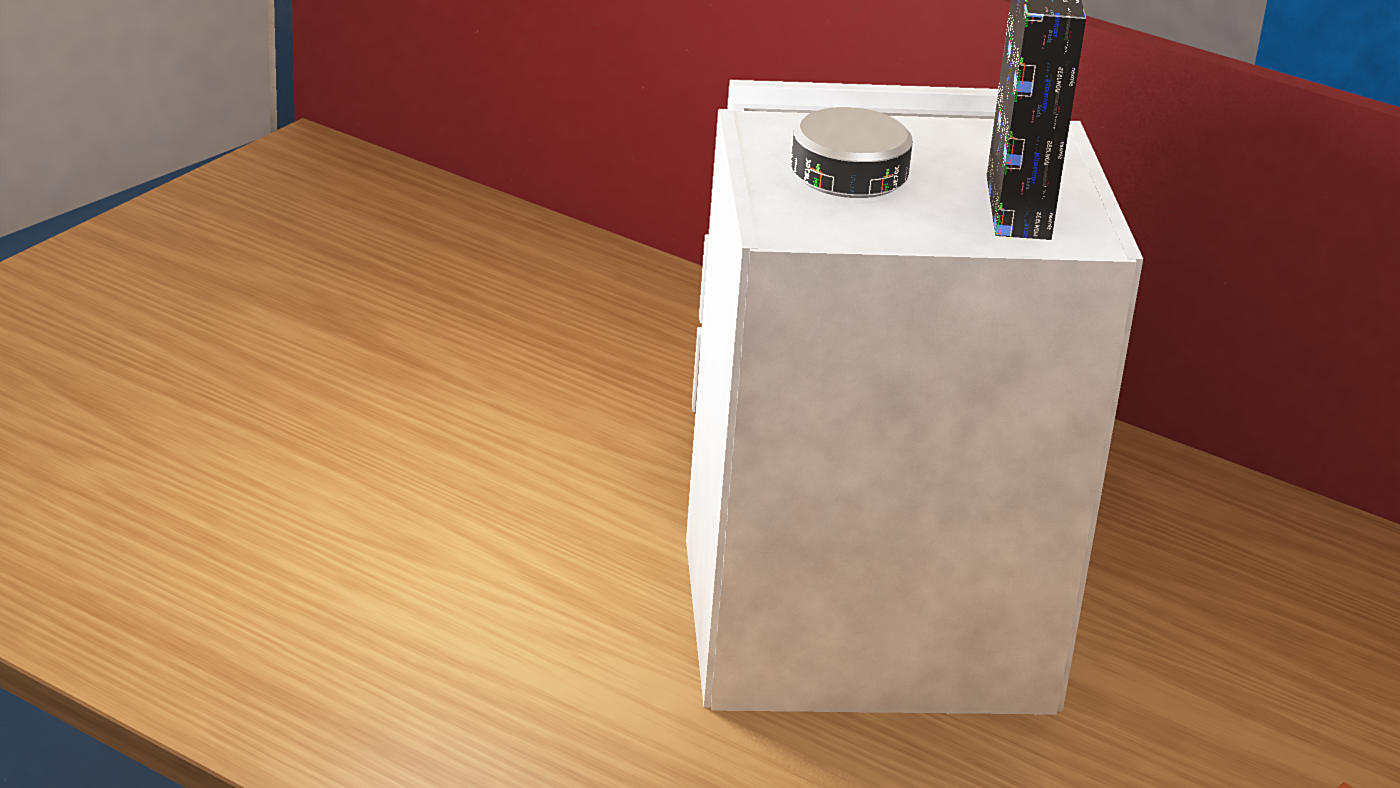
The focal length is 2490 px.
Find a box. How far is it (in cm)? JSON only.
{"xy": [1033, 115], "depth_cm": 166.9}
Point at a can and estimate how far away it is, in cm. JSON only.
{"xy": [851, 152], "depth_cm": 173.6}
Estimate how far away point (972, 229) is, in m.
1.724
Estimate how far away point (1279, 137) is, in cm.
207.6
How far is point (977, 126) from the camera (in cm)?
187.1
